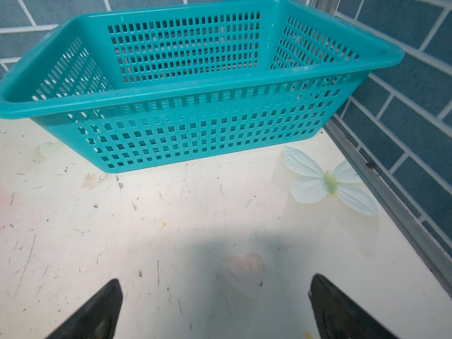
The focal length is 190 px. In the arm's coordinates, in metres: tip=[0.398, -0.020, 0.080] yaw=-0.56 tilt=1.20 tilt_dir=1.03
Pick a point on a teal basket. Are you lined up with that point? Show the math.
Teal basket: pixel (104, 98)
Going straight down, the gripper lands at: (214, 311)
Error right in the image ≈ -0.074 m
Error up in the image ≈ 0.103 m
Image right, in the arm's axes = (cos(yaw), sin(yaw)) = (cos(-0.56), sin(-0.56)) = (0.847, -0.531)
Image up, in the arm's axes = (-sin(yaw), cos(yaw)) = (0.531, 0.847)
Move = error right × image right + error up × image up = -0.074 × (0.847, -0.531) + 0.103 × (0.531, 0.847) = (-0.008, 0.127) m
Goal = tip + move = (0.398, -0.020) + (-0.008, 0.127) = (0.390, 0.107) m
Length of the move = √((-0.008)² + 0.127²) = 0.127 m
Lined up (within 0.02 m)? 0.127 ≥ 0.02, so no
